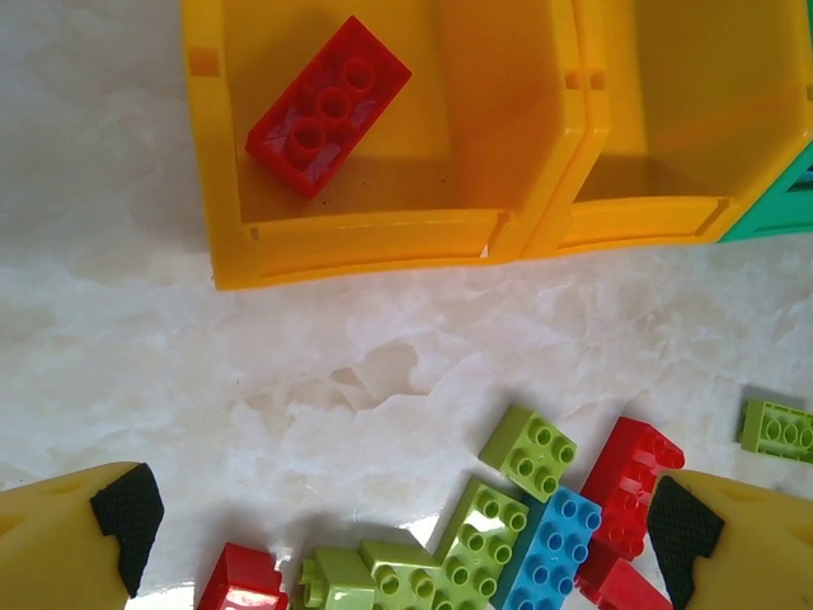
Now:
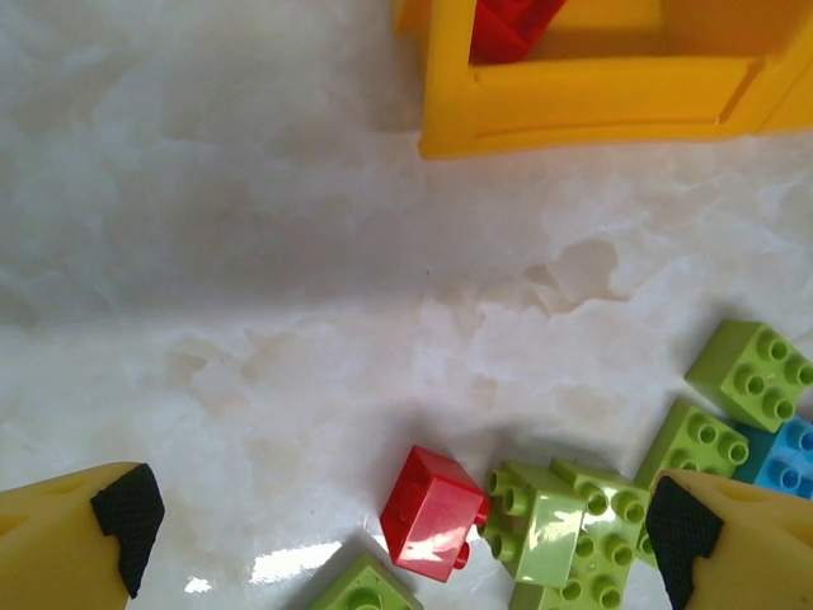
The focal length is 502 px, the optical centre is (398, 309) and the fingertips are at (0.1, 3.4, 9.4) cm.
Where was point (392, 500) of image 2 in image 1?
[204, 597]
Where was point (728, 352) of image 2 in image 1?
[509, 437]
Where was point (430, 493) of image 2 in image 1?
[226, 600]
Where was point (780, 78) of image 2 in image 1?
[522, 227]
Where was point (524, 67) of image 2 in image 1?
[299, 221]
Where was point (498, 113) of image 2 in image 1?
[282, 256]
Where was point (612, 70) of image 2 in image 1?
[382, 223]
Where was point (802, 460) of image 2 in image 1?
[567, 524]
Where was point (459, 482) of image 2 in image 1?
[254, 585]
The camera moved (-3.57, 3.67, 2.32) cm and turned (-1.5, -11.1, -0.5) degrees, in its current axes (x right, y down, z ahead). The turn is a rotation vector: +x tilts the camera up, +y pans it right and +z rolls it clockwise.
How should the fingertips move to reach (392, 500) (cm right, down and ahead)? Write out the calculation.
Same point in image 1: (204, 597)
Lens distortion: small
With the camera's turn undone = (204, 597) rotated by (1.5, 11.1, 0.5) degrees = (309, 564)
Parallax in x = 309 − 392 = -83 px
Pixels from centre = 309 − 398 = -89 px
Depth = (focal length × move right − pixels from centre × move ahead) ÷ parallax = (502 × (-3.57) − (-89) × 2.32) ÷ (-83) = (-1792.14 − (-206.48)) ÷ (-83) = -1585.66 ÷ (-83) = 19.1 cm
Right of the camera = (x − centre x) × depth ÷ focal length = (392 − 398) × 19.1 ÷ 502 = -0.2 cm
Down from the camera = (y − centre y) × depth ÷ focal length = (500 − 309) × 19.1 ÷ 502 = 7.3 cm
Offset = (right, down, depth) − fingertips = (-0.2, 7.3, 19.1) − (0.1, 3.4, 9.4) = (-0.3, 3.9, 9.7) cm
Is that point where the fingertips would close? no
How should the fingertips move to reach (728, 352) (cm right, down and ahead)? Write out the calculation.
Same point in image 1: (509, 437)
Lens distortion: small
With the camera's turn undone = (509, 437) rotated by (1.5, 11.1, 0.5) degrees = (615, 432)
Parallax in x = 615 − 728 = -113 px
Pixels from centre = 615 − 398 = 217 px
Depth = (focal length × move right − pixels from centre × move ahead) ÷ parallax = (502 × (-3.57) − 217 × 2.32) ÷ (-113) = (-1792.14 − 503.44) ÷ (-113) = -2295.58 ÷ (-113) = 20.3 cm
Right of the camera ≈ 13.6 cm
Down from the camera ≈ 1.8 cm
Offset = (right, down, depth) − fingertips = (13.6, 1.8, 20.3) − (0.1, 3.4, 9.4) = (13.5, -1.6, 10.9) cm
Is that point where the fingertips would close? no
